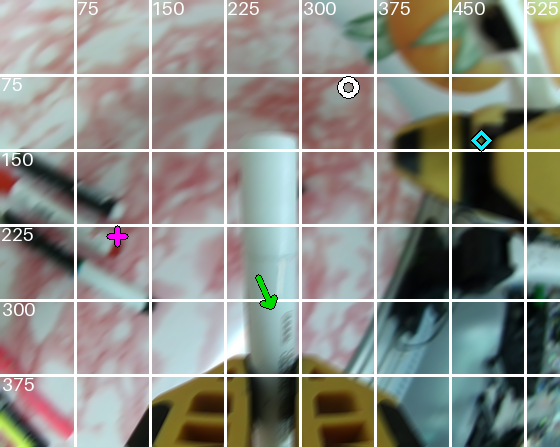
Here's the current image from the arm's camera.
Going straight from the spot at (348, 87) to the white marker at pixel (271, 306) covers 43 centimetres.
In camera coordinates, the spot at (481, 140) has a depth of 16 centimetres.
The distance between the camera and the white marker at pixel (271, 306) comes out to 8 centimetres.
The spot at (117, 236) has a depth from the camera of 21 centimetres.
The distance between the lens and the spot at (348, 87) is 42 centimetres.
